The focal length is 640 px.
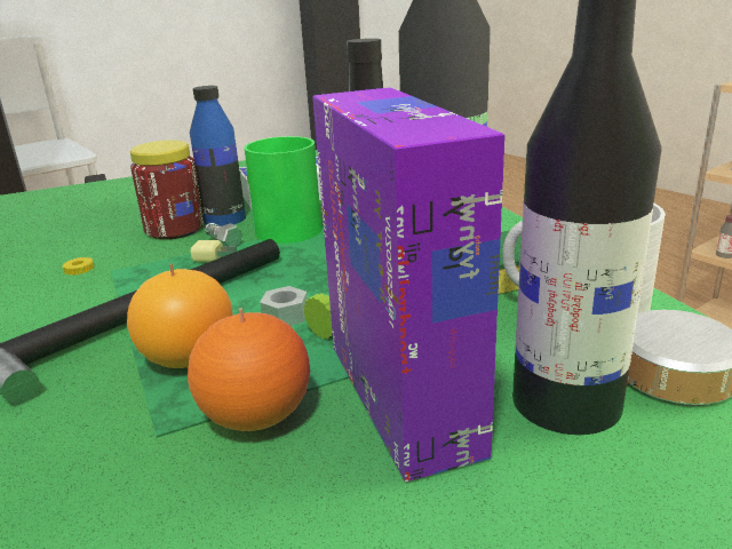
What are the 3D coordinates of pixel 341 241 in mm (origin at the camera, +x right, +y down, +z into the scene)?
(-17, -23, 444)

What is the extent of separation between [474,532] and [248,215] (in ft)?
1.930

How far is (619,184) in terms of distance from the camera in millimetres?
355

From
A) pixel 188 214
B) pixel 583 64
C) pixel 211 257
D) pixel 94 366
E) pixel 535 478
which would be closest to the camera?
pixel 583 64

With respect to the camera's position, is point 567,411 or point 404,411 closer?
point 404,411

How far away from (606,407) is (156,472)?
0.974ft

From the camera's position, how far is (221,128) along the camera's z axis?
780 mm

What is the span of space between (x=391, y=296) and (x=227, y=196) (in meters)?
0.509

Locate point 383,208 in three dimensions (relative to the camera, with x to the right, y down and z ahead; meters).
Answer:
(0.009, -0.035, 0.338)

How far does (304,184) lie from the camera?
0.738 metres

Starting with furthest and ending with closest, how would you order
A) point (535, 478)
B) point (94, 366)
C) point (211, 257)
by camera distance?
point (211, 257) → point (94, 366) → point (535, 478)

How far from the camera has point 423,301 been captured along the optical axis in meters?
0.345

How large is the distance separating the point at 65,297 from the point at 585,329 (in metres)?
0.514

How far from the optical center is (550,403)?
42.5 centimetres

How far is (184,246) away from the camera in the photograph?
30.29 inches

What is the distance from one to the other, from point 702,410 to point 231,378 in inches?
12.68

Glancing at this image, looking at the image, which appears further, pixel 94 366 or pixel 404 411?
pixel 94 366

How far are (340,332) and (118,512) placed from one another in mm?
198

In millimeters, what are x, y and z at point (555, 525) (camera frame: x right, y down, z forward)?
(106, 141, 361)

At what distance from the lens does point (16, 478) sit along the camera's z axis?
41.7 centimetres

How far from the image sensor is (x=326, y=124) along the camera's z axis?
0.425m

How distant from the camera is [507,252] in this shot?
1.857 ft

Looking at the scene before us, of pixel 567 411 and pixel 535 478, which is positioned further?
pixel 567 411
